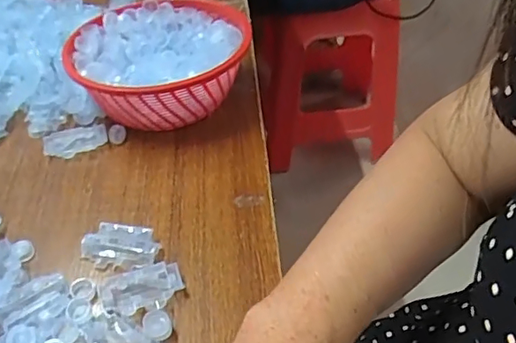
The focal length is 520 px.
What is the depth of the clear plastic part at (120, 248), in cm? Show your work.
Edge pixels: (80, 245), (160, 245)
True size ≈ 7.1 cm
Size in pixels = 160 − 80 = 80 px
Distance from the camera = focal length × true size ÷ size in pixels = 520 × 7.1 ÷ 80 = 46.1 cm
